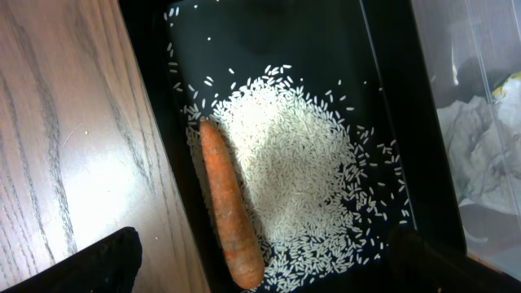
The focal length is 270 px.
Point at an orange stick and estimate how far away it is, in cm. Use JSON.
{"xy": [232, 215], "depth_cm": 18.9}
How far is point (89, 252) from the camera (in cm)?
7.4
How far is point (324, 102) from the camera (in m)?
0.215
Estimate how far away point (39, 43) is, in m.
0.187
